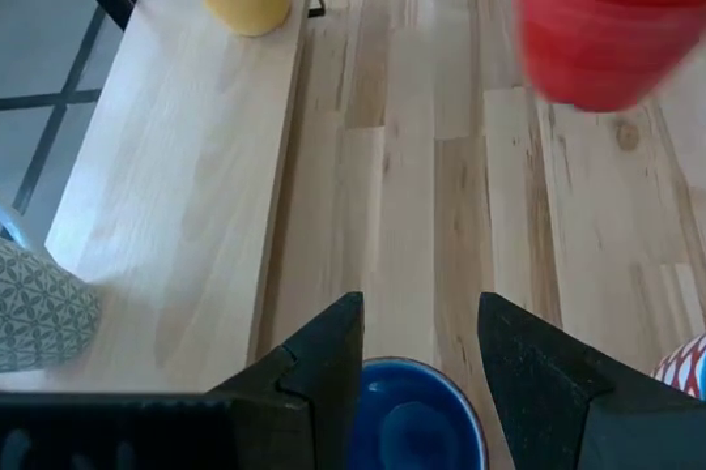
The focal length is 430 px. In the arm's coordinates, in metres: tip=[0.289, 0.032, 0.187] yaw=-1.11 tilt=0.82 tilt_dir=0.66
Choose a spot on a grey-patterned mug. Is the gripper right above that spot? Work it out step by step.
Grey-patterned mug: at (33, 306)
Where the gripper would land: (466, 392)
Gap right in the image ≈ -0.247 m
Gap up in the image ≈ 0.044 m
Image right, in the arm's axes = (cos(yaw), sin(yaw)) = (cos(-1.11), sin(-1.11)) = (0.445, -0.896)
Image up, in the arm's axes = (-sin(yaw), cos(yaw)) = (0.896, 0.445)
Move = gap right · image right + gap up · image up = -0.247 · (0.445, -0.896) + 0.044 · (0.896, 0.445) = (-0.070, 0.241) m
Target = tip + move = (0.289, 0.032) + (-0.070, 0.241) = (0.219, 0.273) m
Length of the move = √((-0.070)² + 0.241²) = 0.251 m
Lined up (within 0.02 m)? 0.251 ≥ 0.02, so no
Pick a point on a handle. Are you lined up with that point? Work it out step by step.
Handle: at (3, 213)
Where the gripper would land: (466, 392)
Gap right in the image ≈ -0.290 m
Gap up in the image ≈ 0.108 m
Image right, in the arm's axes = (cos(yaw), sin(yaw)) = (cos(-1.11), sin(-1.11)) = (0.445, -0.896)
Image up, in the arm's axes = (-sin(yaw), cos(yaw)) = (0.896, 0.445)
Move = gap right · image right + gap up · image up = -0.290 · (0.445, -0.896) + 0.108 · (0.896, 0.445) = (-0.032, 0.308) m
Target = tip + move = (0.289, 0.032) + (-0.032, 0.308) = (0.257, 0.340) m
Length of the move = √((-0.032)² + 0.308²) = 0.310 m
Lined up (within 0.02 m)? 0.310 ≥ 0.02, so no
